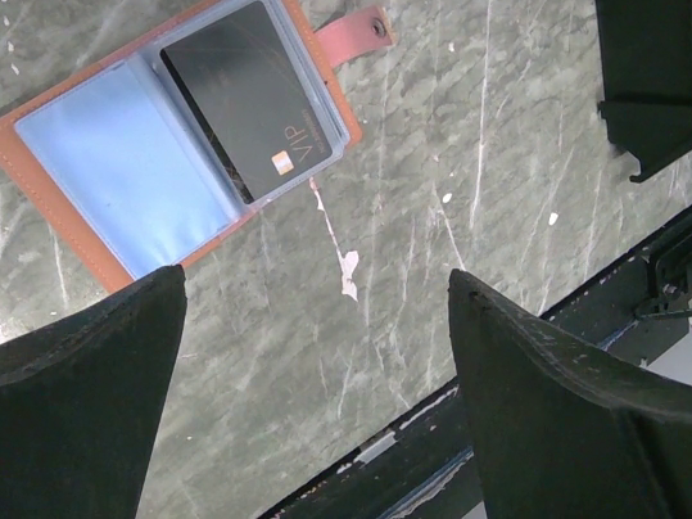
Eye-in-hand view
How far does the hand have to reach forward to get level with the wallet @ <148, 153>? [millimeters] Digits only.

103

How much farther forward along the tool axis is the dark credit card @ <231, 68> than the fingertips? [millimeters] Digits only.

137

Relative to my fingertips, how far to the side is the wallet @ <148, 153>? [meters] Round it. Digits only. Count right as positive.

-0.08

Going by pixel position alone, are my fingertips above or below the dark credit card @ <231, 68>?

below

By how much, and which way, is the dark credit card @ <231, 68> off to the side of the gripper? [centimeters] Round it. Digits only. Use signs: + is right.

-5

